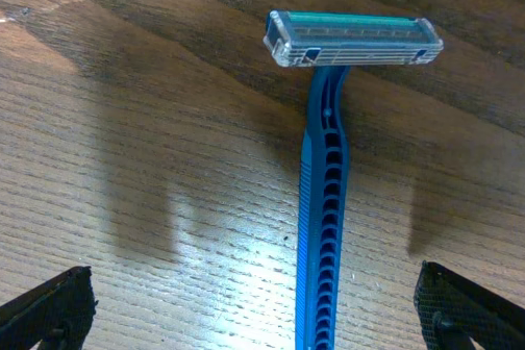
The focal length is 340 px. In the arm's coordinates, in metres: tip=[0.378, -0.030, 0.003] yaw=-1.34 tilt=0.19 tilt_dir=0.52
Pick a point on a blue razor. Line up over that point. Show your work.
Blue razor: pixel (326, 41)
Spot straight below the gripper: (247, 254)
Offset right in the image ≈ 0.016 m
Offset up in the image ≈ 0.064 m
Image right, in the arm's axes = (cos(yaw), sin(yaw)) = (cos(-1.34), sin(-1.34)) = (0.229, -0.973)
Image up, in the arm's axes = (-sin(yaw), cos(yaw)) = (0.973, 0.229)
Move = offset right × image right + offset up × image up = 0.016 × (0.229, -0.973) + 0.064 × (0.973, 0.229) = (0.066, -0.001) m
Target = tip + move = (0.378, -0.030) + (0.066, -0.001) = (0.444, -0.031) m
Length of the move = √(0.066² + (-0.001)²) = 0.066 m
Lined up to begin with (within 0.02 m)? 0.066 ≥ 0.02, so no
